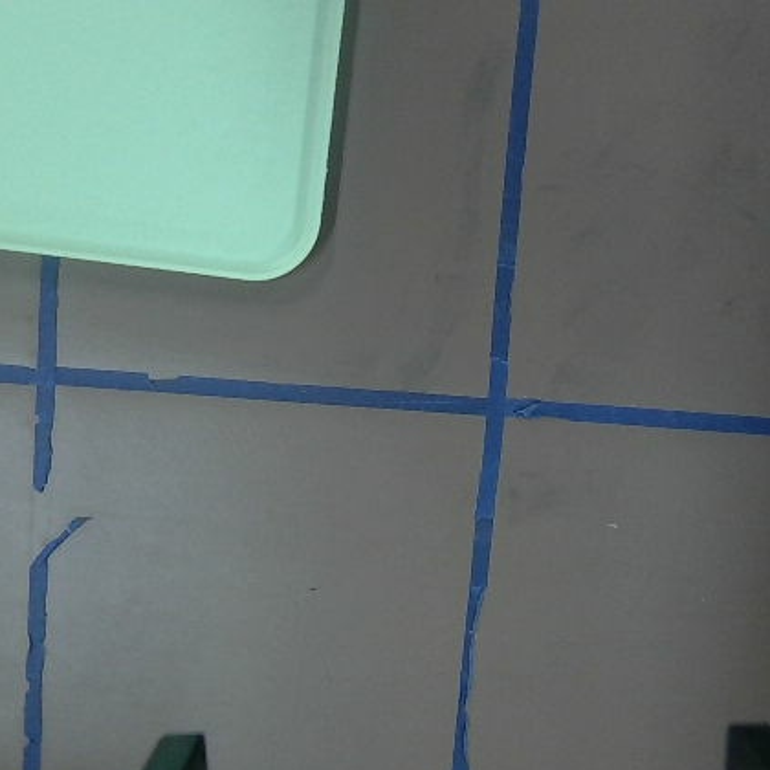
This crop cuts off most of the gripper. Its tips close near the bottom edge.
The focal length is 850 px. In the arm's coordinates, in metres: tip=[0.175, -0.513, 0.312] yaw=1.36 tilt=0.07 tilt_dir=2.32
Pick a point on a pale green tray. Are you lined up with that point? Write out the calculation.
Pale green tray: at (143, 132)
Where the gripper would land: (402, 522)
Gap right in the picture ≈ -0.130 m
Gap up in the picture ≈ 0.211 m
Picture right, in the arm's axes = (cos(yaw), sin(yaw)) = (cos(1.36), sin(1.36)) = (0.209, 0.978)
Picture up, in the arm's axes = (-sin(yaw), cos(yaw)) = (-0.978, 0.209)
Move = gap right · picture right + gap up · picture up = -0.130 · (0.209, 0.978) + 0.211 · (-0.978, 0.209) = (-0.234, -0.083) m
Target = tip + move = (0.175, -0.513) + (-0.234, -0.083) = (-0.059, -0.596) m
Distance to move = √((-0.234)² + (-0.083)²) = 0.248 m
Lined up (within 0.02 m)? 0.248 ≥ 0.02, so no
